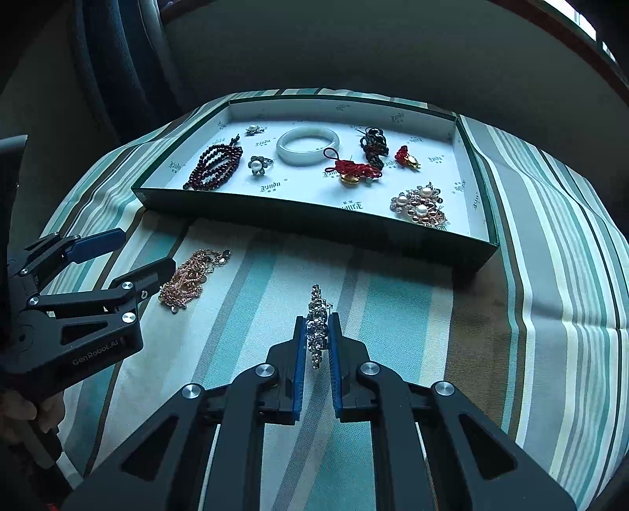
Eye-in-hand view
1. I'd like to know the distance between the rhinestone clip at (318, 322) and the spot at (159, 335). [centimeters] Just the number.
12.1
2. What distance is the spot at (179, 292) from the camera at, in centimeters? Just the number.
15.7
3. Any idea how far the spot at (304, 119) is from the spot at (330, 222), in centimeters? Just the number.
21.7
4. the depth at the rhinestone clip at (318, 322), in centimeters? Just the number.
11.6
